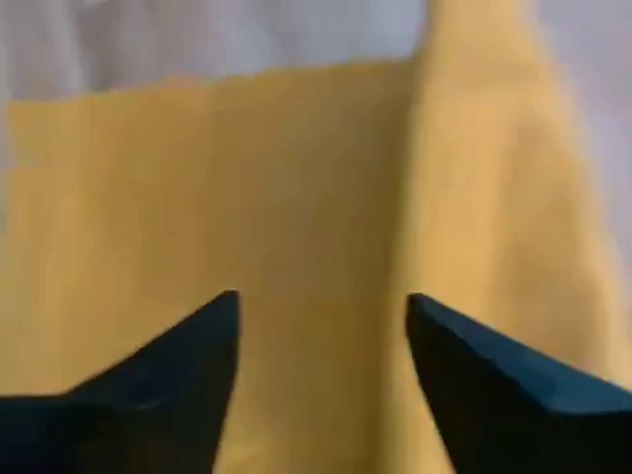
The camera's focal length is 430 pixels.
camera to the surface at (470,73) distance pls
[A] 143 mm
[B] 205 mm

[B] 205 mm

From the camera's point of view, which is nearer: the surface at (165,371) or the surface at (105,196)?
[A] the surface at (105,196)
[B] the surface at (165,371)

[B] the surface at (165,371)

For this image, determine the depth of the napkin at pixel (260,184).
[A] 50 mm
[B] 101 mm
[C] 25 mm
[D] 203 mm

[D] 203 mm

